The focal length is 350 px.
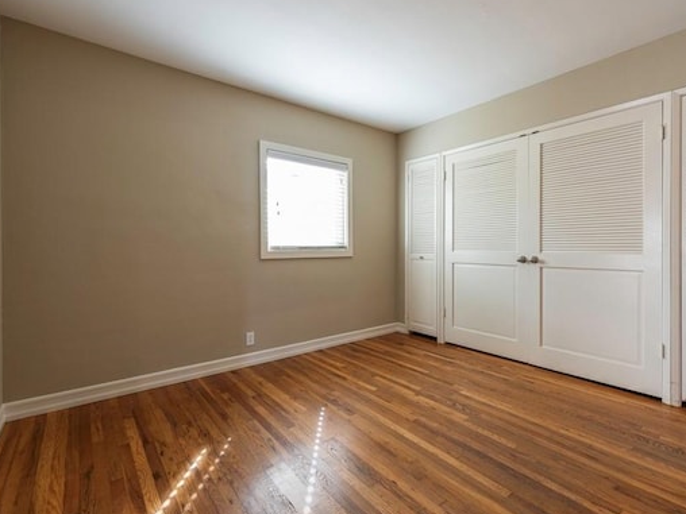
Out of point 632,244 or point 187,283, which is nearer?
point 632,244

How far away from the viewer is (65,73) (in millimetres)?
2486

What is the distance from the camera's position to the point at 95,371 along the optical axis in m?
2.62

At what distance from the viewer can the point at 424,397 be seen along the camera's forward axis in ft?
8.09

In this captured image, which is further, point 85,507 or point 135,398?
point 135,398

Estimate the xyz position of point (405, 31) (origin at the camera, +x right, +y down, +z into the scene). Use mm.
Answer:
(428, -1504, 2250)

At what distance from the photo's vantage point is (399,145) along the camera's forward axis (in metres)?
4.33

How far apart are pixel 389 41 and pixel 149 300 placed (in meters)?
2.61

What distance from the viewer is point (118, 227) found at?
2.69m

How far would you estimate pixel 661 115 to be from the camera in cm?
220

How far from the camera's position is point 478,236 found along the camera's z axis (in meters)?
3.42

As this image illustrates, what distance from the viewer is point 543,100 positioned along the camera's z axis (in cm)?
284

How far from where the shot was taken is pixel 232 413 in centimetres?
235

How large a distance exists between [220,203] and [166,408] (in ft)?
5.34

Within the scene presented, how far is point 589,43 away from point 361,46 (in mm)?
1625

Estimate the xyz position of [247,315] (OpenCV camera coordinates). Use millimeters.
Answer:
(-850, 526, 3280)

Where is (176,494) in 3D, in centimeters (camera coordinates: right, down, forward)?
(-71, 103, 161)

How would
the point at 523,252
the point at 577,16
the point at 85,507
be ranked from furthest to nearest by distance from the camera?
the point at 523,252 > the point at 577,16 > the point at 85,507

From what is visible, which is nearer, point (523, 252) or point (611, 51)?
point (611, 51)

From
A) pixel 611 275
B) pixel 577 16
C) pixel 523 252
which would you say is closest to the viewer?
pixel 577 16

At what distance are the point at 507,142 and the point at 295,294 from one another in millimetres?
2530

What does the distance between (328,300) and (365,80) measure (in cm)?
220

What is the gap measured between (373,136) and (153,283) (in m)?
2.80
